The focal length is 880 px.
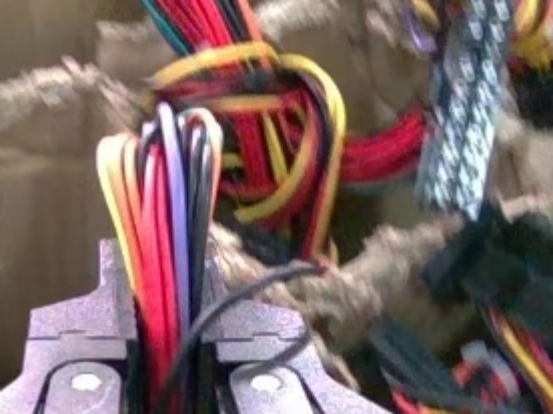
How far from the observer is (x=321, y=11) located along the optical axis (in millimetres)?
259

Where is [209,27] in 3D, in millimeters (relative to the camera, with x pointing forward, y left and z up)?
(211, 17, 42)

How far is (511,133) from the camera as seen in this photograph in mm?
237

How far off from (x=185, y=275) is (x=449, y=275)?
81 mm

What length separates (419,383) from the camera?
0.593 feet

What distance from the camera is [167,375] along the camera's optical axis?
126 mm

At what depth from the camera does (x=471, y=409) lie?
17.5cm

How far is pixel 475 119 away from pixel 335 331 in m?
0.050

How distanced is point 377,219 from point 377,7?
0.065m

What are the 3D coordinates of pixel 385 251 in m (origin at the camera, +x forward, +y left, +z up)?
(0.195, -0.022, -0.010)

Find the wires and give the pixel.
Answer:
[159, 205]

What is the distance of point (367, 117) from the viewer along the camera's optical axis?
0.908ft

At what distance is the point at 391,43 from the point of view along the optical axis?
0.258m

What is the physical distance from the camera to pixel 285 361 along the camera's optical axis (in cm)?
12.1
